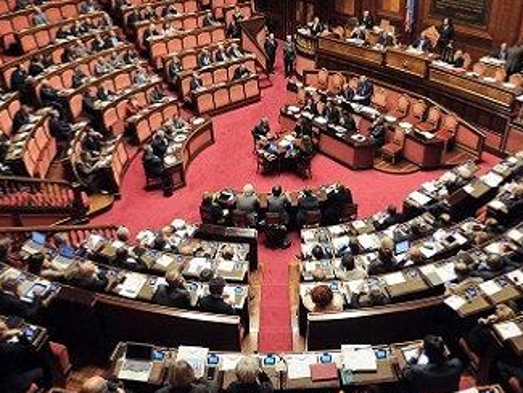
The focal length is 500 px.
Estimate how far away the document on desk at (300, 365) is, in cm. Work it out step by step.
Endpoints: (284, 360), (317, 360)
True size: about 29.0 cm
Size in pixels = 317 - 284 = 33 px
Depth = focal length * true size / size in pixels = 500 * 29.0 / 33 = 439.4 cm
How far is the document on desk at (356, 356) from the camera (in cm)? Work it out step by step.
Endpoints: (341, 358), (377, 358)
True size: about 31.9 cm
Size in pixels = 377 - 341 = 36 px
Depth = focal length * true size / size in pixels = 500 * 31.9 / 36 = 443.1 cm
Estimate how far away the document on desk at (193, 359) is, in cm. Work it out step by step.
Endpoints: (176, 358), (208, 358)
True size: about 28.6 cm
Size in pixels = 208 - 176 = 32 px
Depth = focal length * true size / size in pixels = 500 * 28.6 / 32 = 446.9 cm
